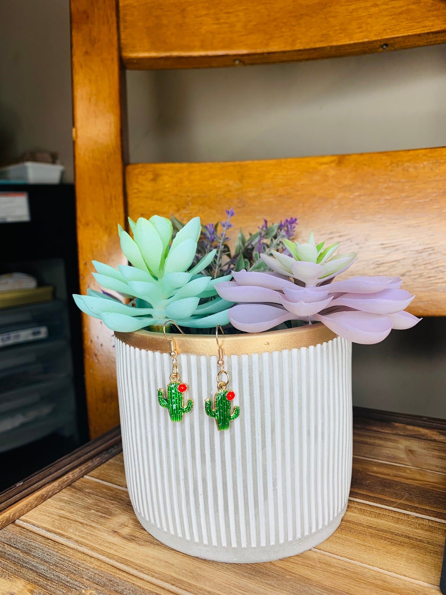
**Question:** I'm about to grab the cactus earring seen at (221, 394). How wide is it?
**Answer:** 0.6 inches

**Question:** Set the gripper width for the white ribbed planter pot seen at (249, 458): how wide is it?
**Answer:** 4.7 inches

**Question:** Let's figure out how wide the green cactus charm seen at (175, 400) is.
**Answer:** 0.6 inches

**Question:** What size is the white pot base seen at (243, 552) along its longest edge?
**Answer:** 3.9 inches

